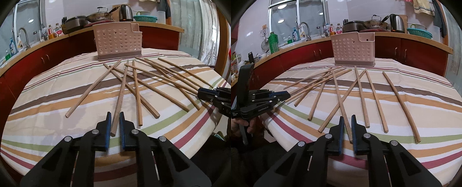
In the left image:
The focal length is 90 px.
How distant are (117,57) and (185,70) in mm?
253

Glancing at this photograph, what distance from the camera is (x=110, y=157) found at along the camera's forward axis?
0.279ft

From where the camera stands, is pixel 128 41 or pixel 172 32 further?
pixel 172 32

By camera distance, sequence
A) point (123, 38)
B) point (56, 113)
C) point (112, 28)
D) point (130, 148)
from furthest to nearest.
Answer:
point (123, 38) → point (112, 28) → point (56, 113) → point (130, 148)

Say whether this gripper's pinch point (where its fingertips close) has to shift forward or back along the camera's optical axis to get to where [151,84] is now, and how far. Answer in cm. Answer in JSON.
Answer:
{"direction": "forward", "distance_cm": 5.5}

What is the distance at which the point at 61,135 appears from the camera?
0.108 meters

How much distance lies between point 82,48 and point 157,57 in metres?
0.800

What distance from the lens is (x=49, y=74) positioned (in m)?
0.309

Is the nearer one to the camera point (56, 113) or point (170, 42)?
point (56, 113)

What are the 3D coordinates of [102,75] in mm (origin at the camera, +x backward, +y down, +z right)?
(-221, -43, -33)

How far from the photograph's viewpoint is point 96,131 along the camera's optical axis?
0.236 feet

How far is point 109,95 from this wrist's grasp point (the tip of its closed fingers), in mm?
50

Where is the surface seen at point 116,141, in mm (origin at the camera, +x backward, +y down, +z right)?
(-102, 62, 1)

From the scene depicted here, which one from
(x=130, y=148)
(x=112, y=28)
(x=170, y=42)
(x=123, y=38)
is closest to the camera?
(x=130, y=148)

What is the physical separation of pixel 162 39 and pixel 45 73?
84.1 centimetres

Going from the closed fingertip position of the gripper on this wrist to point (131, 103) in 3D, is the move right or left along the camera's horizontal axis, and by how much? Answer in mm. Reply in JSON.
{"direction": "right", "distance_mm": 28}

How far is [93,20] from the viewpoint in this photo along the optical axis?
727 mm

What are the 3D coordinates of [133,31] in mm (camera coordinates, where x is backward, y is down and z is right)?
(-305, -263, 75)

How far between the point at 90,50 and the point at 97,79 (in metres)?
0.751

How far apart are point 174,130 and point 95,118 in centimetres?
12.1

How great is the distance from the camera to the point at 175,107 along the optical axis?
130 millimetres

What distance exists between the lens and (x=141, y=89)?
0.177m

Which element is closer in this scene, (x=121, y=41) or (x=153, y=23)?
(x=121, y=41)

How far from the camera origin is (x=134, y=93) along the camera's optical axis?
166mm

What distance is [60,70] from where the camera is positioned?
312 millimetres

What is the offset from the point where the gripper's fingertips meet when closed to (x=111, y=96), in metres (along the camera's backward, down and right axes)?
(-0.036, -0.028, -0.009)

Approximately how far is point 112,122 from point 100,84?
103mm
